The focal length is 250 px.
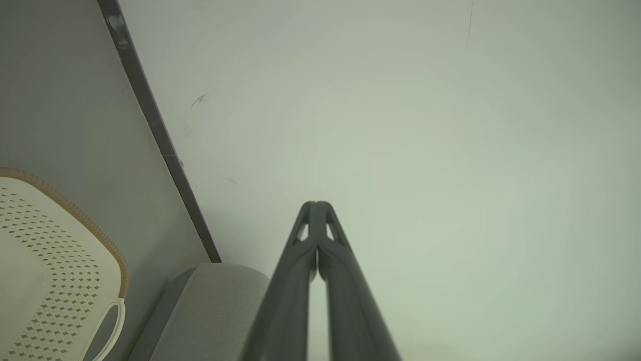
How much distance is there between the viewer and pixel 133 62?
1.573 feet

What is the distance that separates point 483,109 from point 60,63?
2.406 ft

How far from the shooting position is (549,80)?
41.3 centimetres

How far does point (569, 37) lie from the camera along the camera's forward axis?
38.2cm

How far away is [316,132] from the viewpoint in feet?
1.629

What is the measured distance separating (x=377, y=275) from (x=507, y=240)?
0.318 meters

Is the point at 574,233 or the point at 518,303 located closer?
the point at 574,233

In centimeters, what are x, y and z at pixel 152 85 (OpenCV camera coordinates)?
(-35.7, -22.3, 49.9)

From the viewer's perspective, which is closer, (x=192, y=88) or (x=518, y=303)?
(x=192, y=88)

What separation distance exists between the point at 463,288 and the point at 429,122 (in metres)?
0.457

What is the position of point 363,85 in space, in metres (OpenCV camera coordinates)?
(0.077, -0.196, 0.450)

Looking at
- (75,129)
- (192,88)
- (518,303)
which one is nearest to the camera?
(75,129)

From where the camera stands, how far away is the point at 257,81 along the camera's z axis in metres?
0.467

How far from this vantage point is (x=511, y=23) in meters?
0.385

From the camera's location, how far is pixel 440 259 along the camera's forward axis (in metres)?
0.600

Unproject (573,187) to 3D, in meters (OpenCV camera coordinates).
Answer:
(0.530, -0.008, 0.489)

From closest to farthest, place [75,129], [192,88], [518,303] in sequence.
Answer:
1. [75,129]
2. [192,88]
3. [518,303]

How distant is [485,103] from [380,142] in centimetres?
20.1

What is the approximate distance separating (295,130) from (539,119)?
46.8cm

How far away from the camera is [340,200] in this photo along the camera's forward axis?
55.7cm

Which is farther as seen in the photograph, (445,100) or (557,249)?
(557,249)

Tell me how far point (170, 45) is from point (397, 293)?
788 millimetres

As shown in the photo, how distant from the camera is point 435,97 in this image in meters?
0.445
